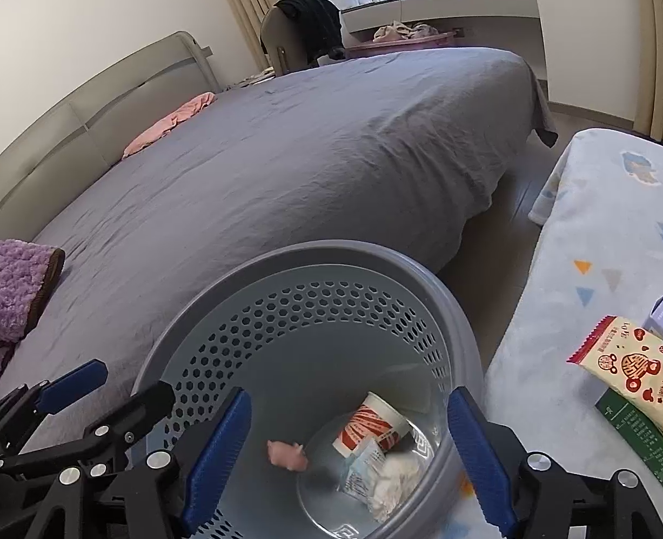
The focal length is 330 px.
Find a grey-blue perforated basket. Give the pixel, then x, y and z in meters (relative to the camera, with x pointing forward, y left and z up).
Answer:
[305, 249], at (0.286, 0.023, 0.017)

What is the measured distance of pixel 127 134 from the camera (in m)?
1.70

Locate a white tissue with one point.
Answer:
(398, 479)

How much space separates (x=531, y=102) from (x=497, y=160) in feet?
1.15

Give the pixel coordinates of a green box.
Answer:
[644,444]

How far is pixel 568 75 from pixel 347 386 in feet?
6.29

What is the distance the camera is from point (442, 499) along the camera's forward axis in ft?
0.38

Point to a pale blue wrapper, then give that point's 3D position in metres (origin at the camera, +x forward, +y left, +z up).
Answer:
[363, 474], at (0.309, -0.033, -0.221)

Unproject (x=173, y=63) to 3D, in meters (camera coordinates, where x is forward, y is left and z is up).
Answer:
(1.768, 1.082, 1.447)

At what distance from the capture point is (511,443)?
7.4 cm

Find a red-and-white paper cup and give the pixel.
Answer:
(375,425)

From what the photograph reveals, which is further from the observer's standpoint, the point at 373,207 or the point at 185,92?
the point at 185,92

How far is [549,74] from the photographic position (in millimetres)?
1289

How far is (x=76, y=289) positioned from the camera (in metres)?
0.42

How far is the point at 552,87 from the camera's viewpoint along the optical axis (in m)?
1.34

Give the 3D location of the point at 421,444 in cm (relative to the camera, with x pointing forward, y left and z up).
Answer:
(32.4, -10.0, -19.3)

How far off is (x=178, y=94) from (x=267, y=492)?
230.9cm

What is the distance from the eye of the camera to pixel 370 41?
2.04 m

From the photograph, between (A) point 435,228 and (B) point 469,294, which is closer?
(A) point 435,228

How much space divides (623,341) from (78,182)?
2330 millimetres

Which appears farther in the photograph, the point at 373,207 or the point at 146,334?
the point at 373,207

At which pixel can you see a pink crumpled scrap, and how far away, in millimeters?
(288, 456), 340 millimeters

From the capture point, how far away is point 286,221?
36.8 centimetres
